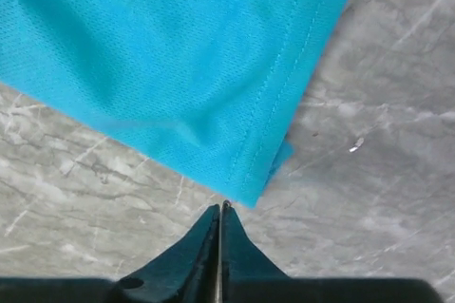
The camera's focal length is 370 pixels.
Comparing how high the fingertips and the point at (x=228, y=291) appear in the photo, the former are higher.
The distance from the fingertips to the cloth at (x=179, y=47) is 71 millimeters.
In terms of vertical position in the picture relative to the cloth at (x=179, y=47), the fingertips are further down.
